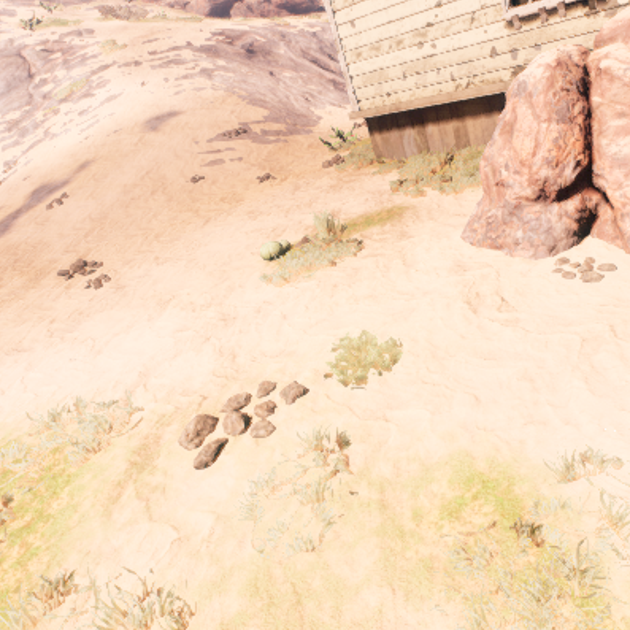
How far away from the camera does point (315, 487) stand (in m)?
2.84

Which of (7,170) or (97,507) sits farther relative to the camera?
(7,170)

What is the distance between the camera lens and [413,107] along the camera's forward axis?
28.8 feet

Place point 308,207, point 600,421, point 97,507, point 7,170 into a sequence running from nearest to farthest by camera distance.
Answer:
point 600,421, point 97,507, point 308,207, point 7,170

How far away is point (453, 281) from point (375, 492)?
2446 mm

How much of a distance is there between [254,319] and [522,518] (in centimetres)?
357

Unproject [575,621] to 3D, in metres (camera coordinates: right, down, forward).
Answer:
(1.00, 1.17, 1.81)

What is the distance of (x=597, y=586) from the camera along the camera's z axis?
1849 mm

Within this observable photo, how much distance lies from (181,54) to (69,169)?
8.40m

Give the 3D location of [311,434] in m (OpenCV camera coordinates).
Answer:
(0.00, 0.79, 3.39)

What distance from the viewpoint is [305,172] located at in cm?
1171

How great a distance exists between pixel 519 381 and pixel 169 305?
184 inches

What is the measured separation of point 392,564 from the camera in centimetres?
233

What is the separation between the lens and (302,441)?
11.0ft

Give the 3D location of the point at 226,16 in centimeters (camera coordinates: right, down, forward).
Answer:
(-488, -1721, 3046)

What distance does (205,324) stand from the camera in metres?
5.67

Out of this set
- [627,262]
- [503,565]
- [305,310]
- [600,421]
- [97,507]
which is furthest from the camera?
[305,310]

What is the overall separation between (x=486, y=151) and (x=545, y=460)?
342 centimetres

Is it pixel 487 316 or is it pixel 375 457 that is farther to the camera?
pixel 487 316

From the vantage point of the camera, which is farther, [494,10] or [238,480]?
[494,10]

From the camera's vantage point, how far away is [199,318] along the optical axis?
5.88m

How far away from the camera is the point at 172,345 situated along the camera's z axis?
547 cm

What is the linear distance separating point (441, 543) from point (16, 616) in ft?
7.52
